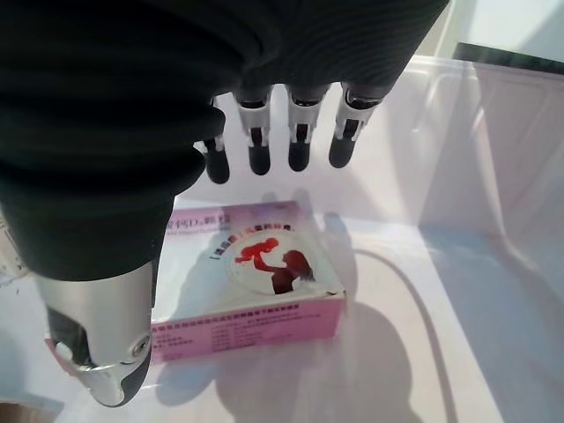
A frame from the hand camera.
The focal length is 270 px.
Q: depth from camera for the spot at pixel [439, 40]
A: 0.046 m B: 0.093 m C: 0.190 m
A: C: 0.190 m
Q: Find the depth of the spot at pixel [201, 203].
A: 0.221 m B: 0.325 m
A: A: 0.221 m
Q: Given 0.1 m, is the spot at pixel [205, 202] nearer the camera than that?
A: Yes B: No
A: B: No
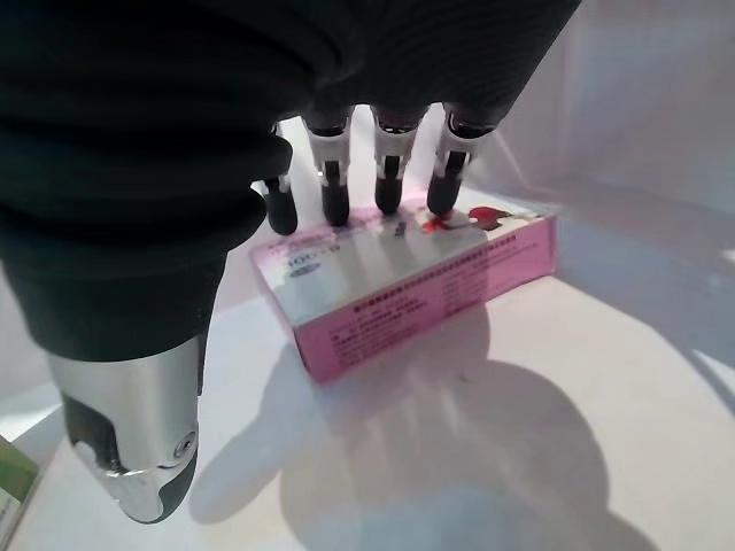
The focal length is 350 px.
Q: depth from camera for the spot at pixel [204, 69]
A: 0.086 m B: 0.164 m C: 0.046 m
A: C: 0.046 m
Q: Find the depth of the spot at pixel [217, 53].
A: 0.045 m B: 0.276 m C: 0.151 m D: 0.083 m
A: A: 0.045 m
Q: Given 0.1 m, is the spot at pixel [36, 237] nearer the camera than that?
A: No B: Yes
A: B: Yes
